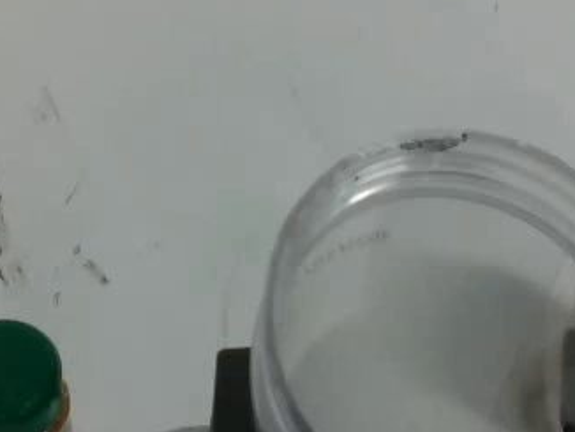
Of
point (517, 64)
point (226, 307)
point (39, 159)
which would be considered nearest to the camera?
point (226, 307)

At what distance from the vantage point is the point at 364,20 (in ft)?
1.852

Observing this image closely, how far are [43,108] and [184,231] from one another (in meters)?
0.097

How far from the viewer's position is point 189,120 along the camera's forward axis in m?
0.516

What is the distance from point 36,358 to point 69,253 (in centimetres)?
14.3

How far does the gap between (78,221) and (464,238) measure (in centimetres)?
30.2

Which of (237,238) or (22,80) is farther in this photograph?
(22,80)

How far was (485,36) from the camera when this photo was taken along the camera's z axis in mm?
567

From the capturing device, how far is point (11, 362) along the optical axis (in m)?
0.326

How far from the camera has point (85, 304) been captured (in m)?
0.454

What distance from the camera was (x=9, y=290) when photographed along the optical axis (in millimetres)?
454

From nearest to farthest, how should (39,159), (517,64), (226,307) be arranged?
1. (226,307)
2. (39,159)
3. (517,64)

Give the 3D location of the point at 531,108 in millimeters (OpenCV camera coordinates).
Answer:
(121, -53, 541)

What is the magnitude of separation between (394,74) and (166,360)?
0.647 ft

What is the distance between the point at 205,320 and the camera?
45.5 cm

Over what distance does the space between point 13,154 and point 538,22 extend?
0.924 feet

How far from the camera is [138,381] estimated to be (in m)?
0.435

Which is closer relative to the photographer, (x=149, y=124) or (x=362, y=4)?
(x=149, y=124)

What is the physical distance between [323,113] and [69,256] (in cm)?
14.6

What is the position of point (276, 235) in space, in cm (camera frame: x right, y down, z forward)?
(-0.5, 0.9, 48.4)

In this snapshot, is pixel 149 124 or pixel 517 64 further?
pixel 517 64

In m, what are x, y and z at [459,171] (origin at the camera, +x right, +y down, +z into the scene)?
(0.032, -0.008, 0.199)

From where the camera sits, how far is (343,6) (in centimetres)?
56.9
